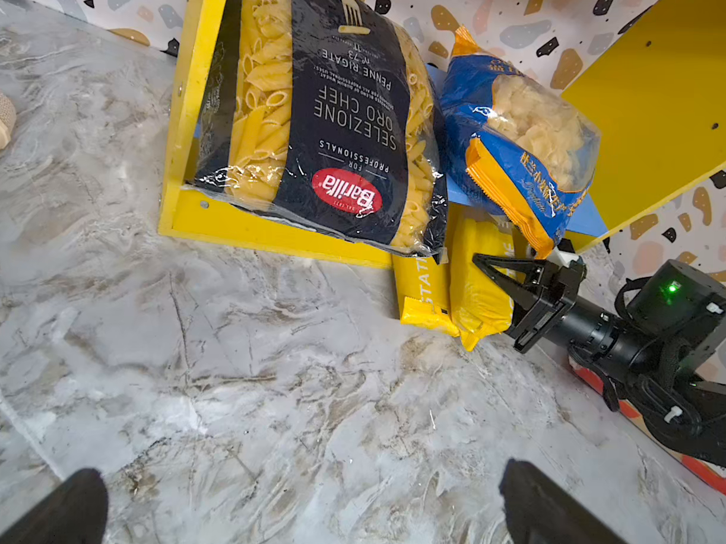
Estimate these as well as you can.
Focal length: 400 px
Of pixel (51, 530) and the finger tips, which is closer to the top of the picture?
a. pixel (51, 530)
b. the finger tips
b.
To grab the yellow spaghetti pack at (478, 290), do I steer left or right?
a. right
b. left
a.
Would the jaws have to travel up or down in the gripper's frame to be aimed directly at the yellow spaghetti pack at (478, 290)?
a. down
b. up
a.
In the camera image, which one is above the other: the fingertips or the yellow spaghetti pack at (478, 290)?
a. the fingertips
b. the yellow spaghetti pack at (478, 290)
b.
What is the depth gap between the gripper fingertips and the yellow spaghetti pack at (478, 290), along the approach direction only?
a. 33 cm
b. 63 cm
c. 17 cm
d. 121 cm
a.
